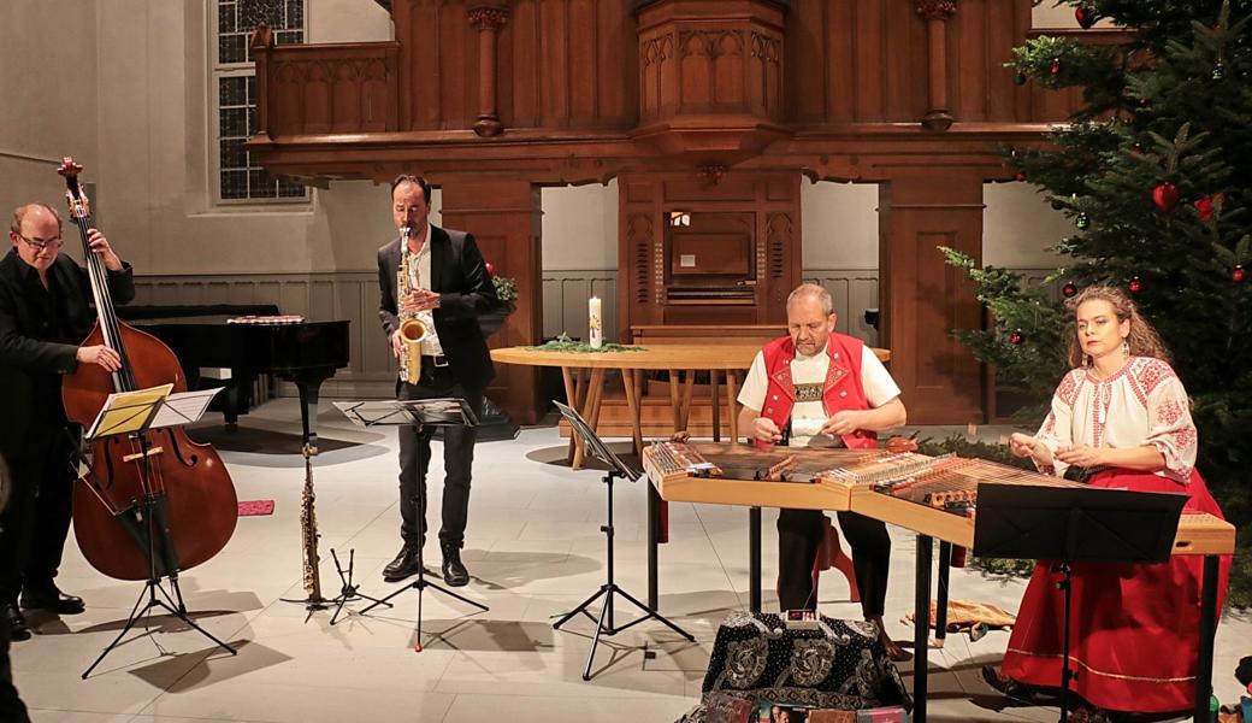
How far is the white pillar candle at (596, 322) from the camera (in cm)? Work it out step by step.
Endpoints: (594, 295), (595, 349)
Physical size: about 38.8 cm
Size in pixels = sqrt((595 - 594)^2 + (349 - 295)^2) = 54 px
Focal length: about 1080 px
Depth = focal length * physical size / size in pixels = 1080 * 38.8 / 54 = 776.0 cm
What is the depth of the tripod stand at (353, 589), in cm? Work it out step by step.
Endpoints: (335, 548), (335, 624)
Physical size: about 32.1 cm
Size in pixels = 624 - 548 = 76 px
Depth = focal length * physical size / size in pixels = 1080 * 32.1 / 76 = 456.2 cm
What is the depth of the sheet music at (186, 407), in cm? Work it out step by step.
Endpoints: (148, 427), (224, 388)
Physical size: about 30.9 cm
Size in pixels = sqrt((224 - 148)^2 + (427 - 388)^2) = 85 px
Depth = focal length * physical size / size in pixels = 1080 * 30.9 / 85 = 392.6 cm
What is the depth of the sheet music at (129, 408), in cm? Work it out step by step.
Endpoints: (84, 439), (173, 385)
Physical size: about 35.4 cm
Size in pixels = sqrt((173 - 84)^2 + (439 - 385)^2) = 104 px
Depth = focal length * physical size / size in pixels = 1080 * 35.4 / 104 = 367.6 cm
